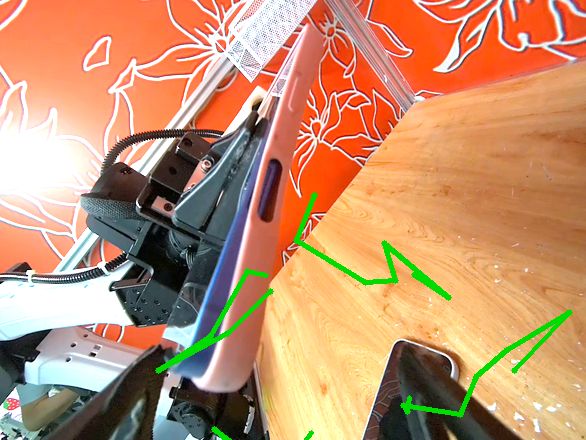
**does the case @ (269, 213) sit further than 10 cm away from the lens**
Nope

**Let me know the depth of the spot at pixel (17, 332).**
29.0 cm or so.

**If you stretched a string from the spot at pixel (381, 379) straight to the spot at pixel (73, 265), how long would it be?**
My estimate is 68.6 cm.

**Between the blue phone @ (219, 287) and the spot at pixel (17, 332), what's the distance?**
They're about 40.1 cm apart.

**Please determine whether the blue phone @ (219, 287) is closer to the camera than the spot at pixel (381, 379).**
Yep

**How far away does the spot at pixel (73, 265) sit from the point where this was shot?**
Its depth is about 57.9 cm.

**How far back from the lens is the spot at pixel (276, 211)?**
I'd estimate 7.6 cm.

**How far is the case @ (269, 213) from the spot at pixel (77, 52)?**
~70.9 cm

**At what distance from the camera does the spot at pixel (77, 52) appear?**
I'd say 50.7 cm.

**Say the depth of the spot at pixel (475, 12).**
That's 46.1 cm.

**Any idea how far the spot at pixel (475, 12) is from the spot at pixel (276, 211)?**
It's about 61.9 cm.

